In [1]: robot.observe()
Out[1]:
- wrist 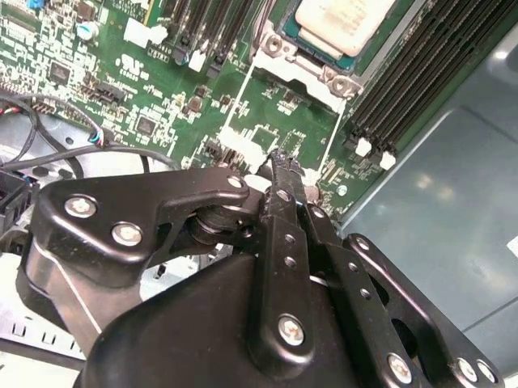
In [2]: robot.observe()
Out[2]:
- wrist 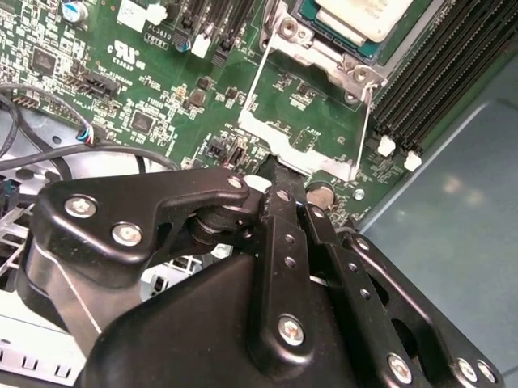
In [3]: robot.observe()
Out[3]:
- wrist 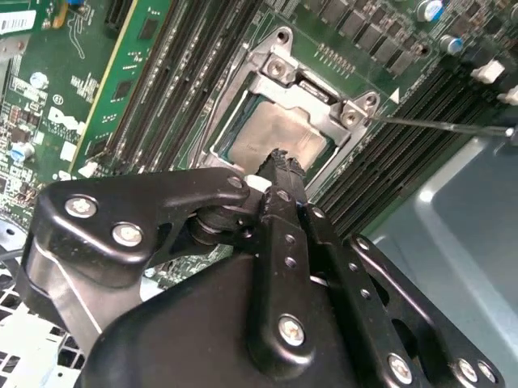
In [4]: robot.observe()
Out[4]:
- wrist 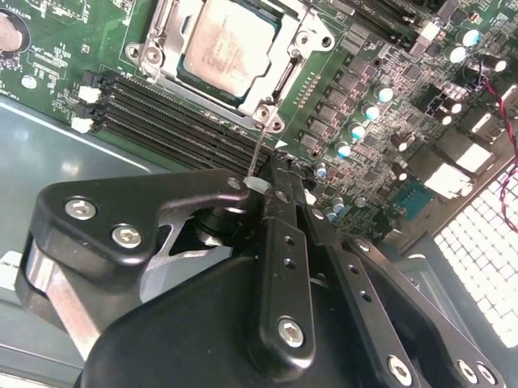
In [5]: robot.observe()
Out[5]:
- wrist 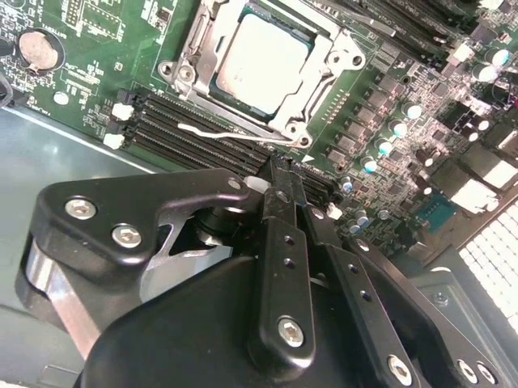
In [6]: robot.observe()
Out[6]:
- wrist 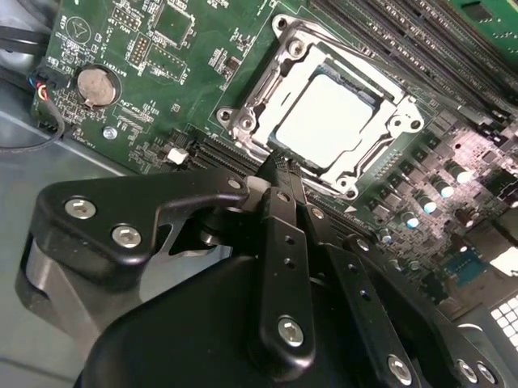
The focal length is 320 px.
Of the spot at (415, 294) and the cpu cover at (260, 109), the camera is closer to the spot at (415, 294).
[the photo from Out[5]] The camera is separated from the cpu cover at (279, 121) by 0.193 metres.
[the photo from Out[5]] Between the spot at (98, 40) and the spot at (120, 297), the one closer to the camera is the spot at (120, 297).
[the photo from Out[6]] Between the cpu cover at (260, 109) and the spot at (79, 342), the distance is 0.139 metres.
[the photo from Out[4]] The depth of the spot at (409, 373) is 0.064 metres.
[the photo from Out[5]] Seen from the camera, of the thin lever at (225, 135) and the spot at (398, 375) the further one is the thin lever at (225, 135).
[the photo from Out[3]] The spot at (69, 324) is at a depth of 0.066 metres.
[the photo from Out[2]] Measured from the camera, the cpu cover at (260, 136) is 0.193 metres away.
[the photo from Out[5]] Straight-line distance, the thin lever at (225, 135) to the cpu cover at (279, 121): 0.036 metres.
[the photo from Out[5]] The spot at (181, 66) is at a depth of 0.179 metres.
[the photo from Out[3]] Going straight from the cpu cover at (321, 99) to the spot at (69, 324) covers 0.140 metres.
